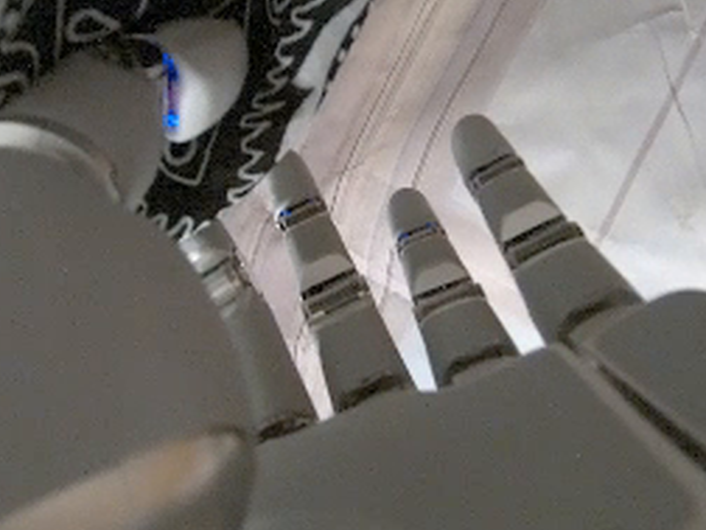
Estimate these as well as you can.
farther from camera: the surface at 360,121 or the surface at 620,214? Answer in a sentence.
Measured from the camera, the farther of the surface at 360,121 and the surface at 620,214 is the surface at 360,121.
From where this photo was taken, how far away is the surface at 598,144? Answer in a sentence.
From the viewpoint of this photo, the surface at 598,144 is 27.5 cm away.
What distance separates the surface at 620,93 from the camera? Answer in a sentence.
Judging by eye, the surface at 620,93 is 27.0 cm from the camera.
